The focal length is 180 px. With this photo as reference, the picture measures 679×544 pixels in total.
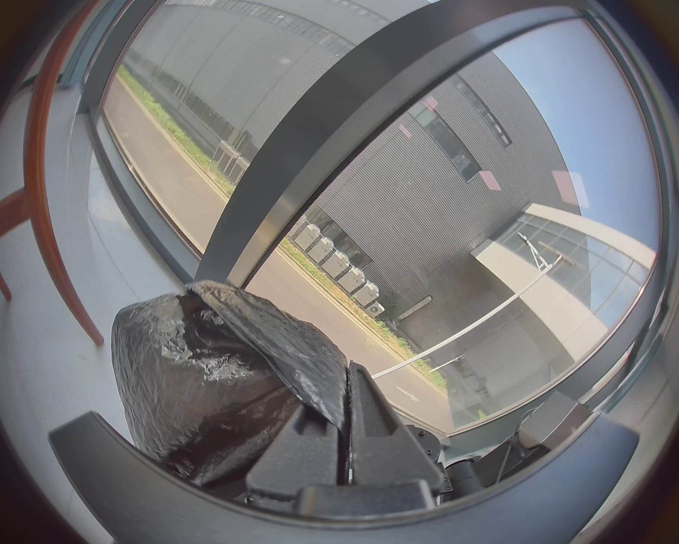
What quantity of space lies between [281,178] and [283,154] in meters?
0.029

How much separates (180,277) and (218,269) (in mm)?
283

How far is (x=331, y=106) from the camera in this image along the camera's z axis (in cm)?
16.3

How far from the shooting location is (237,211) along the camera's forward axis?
0.761 ft

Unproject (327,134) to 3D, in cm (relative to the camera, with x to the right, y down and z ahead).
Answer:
(-1.4, -15.8, 18.1)

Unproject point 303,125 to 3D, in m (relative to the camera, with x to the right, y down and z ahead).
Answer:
(-0.041, -0.170, 0.175)

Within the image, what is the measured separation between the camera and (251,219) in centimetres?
23.7

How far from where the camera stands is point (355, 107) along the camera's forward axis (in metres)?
0.164

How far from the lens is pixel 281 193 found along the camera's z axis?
0.716 ft

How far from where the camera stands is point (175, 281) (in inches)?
16.50

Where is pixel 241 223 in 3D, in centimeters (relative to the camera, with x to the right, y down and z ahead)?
(-14.0, -7.0, 24.0)

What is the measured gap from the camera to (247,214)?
0.766ft

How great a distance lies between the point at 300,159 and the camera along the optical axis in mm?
197

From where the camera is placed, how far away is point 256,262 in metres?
0.431
